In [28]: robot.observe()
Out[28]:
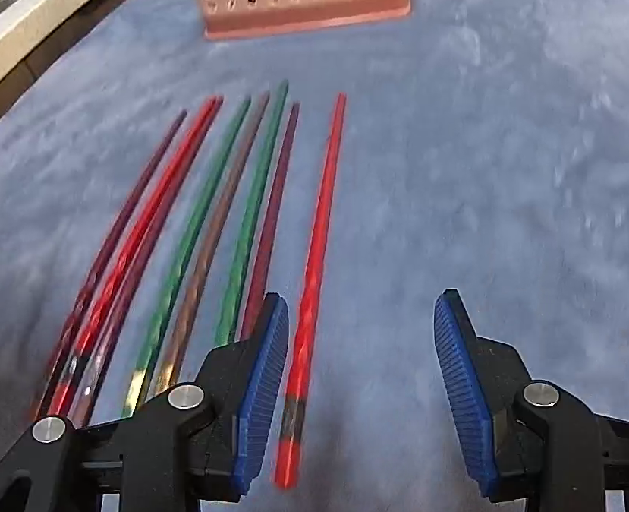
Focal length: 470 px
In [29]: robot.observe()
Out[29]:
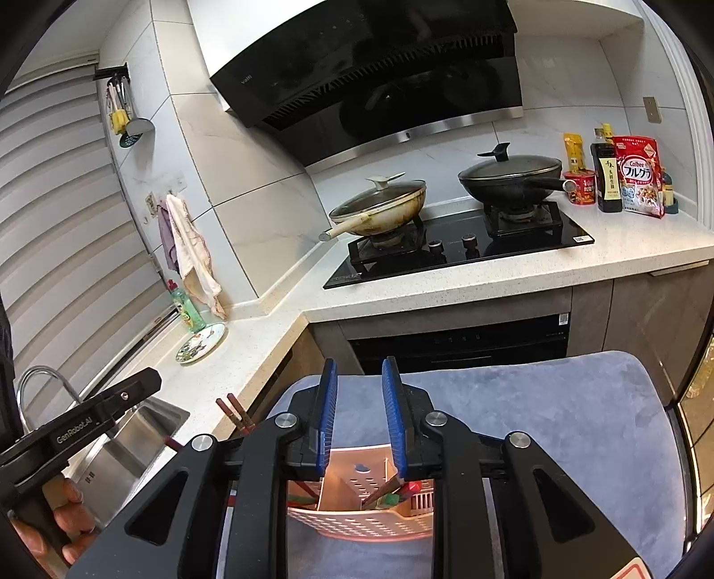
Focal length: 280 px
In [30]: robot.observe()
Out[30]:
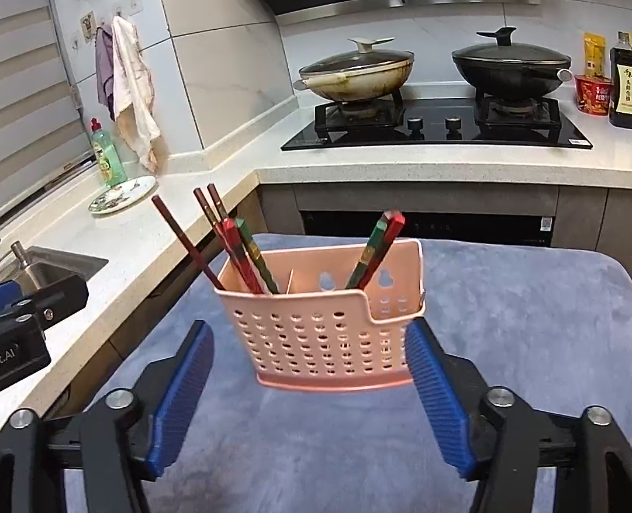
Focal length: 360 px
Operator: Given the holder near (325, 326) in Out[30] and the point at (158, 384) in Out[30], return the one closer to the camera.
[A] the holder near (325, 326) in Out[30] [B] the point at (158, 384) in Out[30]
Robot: B
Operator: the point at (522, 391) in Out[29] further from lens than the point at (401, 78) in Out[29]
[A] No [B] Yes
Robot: A
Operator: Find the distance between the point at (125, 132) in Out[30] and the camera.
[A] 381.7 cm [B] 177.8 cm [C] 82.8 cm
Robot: C
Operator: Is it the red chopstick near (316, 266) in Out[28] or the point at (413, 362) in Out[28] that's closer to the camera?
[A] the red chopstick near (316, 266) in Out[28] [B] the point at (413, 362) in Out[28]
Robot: B
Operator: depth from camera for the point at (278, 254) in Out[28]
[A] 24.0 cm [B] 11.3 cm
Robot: A
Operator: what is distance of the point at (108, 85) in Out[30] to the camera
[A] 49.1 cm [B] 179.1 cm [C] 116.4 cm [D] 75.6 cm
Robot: D
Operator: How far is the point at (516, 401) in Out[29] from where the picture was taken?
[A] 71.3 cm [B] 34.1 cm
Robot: B
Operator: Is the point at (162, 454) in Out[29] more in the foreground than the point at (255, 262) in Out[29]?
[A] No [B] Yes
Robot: B
